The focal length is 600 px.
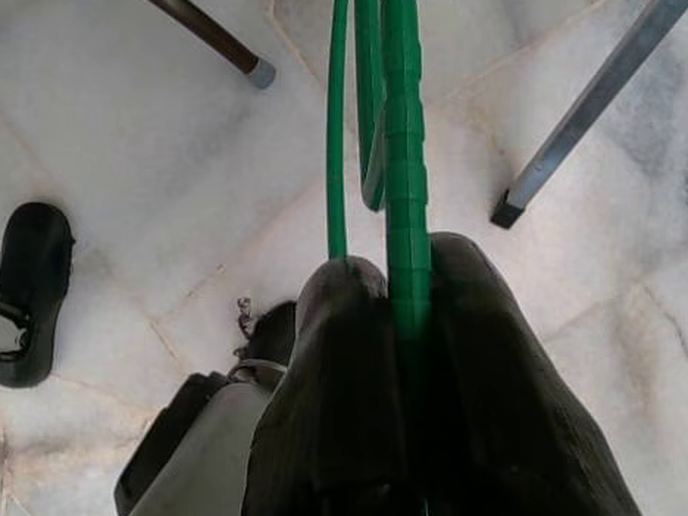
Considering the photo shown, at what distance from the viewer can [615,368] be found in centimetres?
62.7

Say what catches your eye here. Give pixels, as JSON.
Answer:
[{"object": "green hanger", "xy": [403, 109]}]

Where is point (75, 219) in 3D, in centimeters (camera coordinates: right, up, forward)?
(-27.5, 3.9, 59.7)

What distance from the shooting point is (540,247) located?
2.017 feet

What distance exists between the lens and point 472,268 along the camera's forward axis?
0.078 m

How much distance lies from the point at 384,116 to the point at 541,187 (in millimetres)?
512

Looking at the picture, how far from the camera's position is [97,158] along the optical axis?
59.5cm

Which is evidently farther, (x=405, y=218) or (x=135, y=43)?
(x=135, y=43)

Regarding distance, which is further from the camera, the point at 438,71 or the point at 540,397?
the point at 438,71

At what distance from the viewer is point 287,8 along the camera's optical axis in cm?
59.1

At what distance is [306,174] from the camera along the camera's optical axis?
60.0 cm

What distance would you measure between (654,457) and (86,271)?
0.629m

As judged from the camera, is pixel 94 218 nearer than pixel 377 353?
No

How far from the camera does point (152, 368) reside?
1.988 feet

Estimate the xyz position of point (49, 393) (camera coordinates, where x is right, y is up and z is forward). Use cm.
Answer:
(-30.9, -14.1, 60.3)

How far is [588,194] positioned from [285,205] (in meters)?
0.309

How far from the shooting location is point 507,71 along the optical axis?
0.605 metres

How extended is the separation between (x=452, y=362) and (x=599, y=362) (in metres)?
0.624
